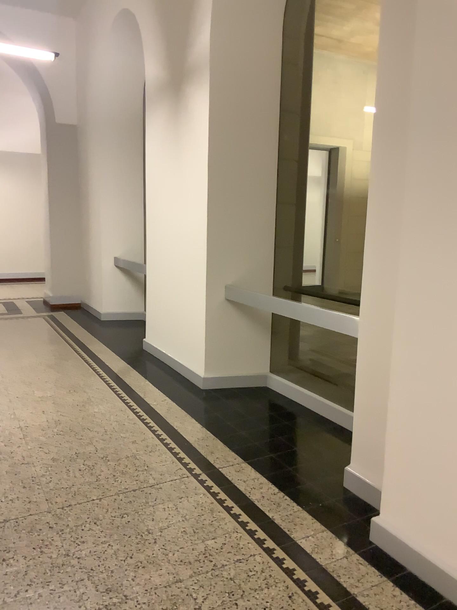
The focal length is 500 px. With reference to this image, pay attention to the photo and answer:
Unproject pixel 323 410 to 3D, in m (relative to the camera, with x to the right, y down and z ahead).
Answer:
(0.75, 0.87, 3.94)

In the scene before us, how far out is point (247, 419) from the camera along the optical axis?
12.8 ft

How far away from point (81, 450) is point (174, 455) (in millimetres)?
613

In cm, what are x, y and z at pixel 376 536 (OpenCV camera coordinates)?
(70, 113, 239)

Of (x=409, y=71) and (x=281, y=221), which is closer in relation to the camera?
(x=409, y=71)

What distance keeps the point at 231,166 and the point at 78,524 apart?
3038 mm

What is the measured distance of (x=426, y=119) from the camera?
2.06m

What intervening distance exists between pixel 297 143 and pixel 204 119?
35.6 inches

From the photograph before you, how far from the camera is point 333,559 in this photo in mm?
2295

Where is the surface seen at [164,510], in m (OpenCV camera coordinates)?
(-0.33, 1.12, 2.67)

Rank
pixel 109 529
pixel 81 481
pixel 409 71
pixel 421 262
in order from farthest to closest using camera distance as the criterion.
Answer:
pixel 81 481, pixel 109 529, pixel 409 71, pixel 421 262

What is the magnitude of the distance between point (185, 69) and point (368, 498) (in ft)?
12.5

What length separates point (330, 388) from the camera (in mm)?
4375

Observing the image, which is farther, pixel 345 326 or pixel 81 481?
pixel 345 326

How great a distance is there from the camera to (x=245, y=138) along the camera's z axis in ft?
14.3

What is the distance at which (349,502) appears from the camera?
2.75 metres

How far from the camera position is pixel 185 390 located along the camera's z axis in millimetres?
4531

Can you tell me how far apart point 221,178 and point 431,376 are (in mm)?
2815

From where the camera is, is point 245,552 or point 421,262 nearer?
point 421,262

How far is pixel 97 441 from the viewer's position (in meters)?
3.47

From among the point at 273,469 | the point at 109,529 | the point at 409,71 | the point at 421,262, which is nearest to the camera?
the point at 421,262

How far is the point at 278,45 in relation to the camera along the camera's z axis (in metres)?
4.30

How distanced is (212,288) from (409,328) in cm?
251
